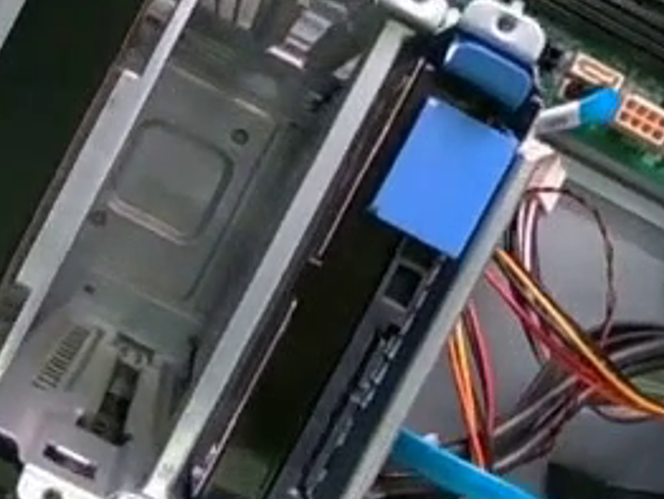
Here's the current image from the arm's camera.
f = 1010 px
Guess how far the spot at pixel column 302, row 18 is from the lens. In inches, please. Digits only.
10.2
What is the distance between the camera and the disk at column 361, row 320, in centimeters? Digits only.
20.7
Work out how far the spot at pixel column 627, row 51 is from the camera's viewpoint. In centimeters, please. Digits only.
34.3
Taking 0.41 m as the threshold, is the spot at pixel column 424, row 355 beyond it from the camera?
no
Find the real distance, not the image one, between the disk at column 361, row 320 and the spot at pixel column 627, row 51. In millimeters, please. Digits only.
184
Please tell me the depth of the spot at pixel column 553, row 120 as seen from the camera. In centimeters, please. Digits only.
29.6
